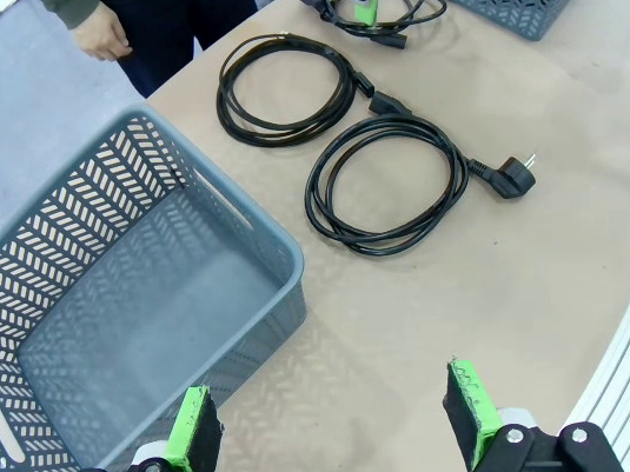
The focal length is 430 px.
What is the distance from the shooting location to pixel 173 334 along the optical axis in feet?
1.276

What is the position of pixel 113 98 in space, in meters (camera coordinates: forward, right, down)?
(1.566, -0.830, -0.573)

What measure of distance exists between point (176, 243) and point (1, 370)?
0.241m

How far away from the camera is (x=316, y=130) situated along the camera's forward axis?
45.0 centimetres

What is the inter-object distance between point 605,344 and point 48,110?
2.058 meters

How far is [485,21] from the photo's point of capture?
514 millimetres

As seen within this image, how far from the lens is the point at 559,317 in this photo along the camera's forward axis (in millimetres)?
358

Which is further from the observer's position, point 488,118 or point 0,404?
point 488,118

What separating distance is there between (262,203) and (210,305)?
0.115m

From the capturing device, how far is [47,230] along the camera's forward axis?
0.346 meters

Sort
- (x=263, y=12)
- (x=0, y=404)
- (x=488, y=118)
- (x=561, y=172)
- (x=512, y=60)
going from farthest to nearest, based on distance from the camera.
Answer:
(x=263, y=12) → (x=512, y=60) → (x=488, y=118) → (x=561, y=172) → (x=0, y=404)

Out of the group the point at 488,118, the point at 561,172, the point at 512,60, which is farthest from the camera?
the point at 512,60

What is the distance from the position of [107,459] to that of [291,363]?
7.16 inches

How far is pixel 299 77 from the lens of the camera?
1.619 feet

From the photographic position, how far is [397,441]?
33.3 centimetres

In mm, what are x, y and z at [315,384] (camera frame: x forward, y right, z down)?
(359, 0, 130)

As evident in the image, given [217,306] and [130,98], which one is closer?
[217,306]

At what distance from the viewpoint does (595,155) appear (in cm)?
41.9

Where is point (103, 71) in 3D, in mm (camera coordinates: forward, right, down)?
(1644, -943, -740)

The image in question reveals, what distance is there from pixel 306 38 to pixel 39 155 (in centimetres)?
151.9

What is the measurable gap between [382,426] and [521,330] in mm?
156

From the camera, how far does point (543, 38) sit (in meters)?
0.496

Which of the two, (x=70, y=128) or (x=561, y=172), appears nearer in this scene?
(x=561, y=172)
